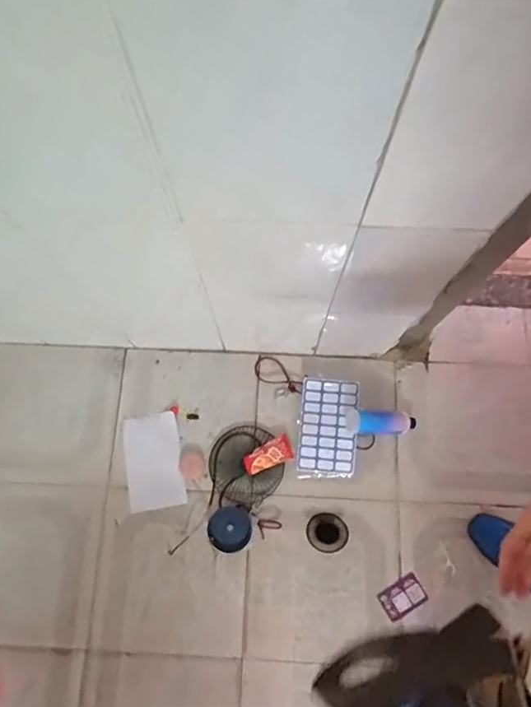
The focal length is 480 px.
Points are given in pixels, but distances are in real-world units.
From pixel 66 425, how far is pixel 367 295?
0.71m

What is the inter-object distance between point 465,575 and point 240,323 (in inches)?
26.22

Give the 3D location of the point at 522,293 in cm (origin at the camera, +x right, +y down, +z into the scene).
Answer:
(58.8, -13.7, 109.1)

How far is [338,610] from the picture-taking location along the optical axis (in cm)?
91.0

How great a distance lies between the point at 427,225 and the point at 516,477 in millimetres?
678

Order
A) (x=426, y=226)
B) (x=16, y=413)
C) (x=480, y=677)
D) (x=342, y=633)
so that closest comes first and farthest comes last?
(x=480, y=677)
(x=426, y=226)
(x=342, y=633)
(x=16, y=413)

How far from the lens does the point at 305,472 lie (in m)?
0.98

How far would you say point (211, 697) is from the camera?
896mm

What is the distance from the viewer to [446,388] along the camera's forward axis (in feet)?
3.38

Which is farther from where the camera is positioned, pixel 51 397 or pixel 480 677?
pixel 51 397

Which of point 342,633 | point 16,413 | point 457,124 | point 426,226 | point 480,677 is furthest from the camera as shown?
point 16,413

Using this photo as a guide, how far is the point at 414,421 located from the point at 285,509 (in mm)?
321

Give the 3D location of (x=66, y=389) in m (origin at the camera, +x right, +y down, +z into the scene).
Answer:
(-0.440, 0.080, 1.053)

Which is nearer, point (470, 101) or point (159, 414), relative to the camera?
point (470, 101)

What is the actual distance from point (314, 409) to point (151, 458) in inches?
13.83

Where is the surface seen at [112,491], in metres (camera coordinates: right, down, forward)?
(-0.318, 0.288, 0.992)

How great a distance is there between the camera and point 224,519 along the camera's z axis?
37.13 inches

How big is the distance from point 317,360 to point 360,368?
9.6 centimetres

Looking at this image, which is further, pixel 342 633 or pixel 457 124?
pixel 342 633

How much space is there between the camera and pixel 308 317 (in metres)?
0.98

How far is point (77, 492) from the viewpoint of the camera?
98.9 cm

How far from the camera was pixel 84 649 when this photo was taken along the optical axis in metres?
0.90

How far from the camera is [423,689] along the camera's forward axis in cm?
36.5
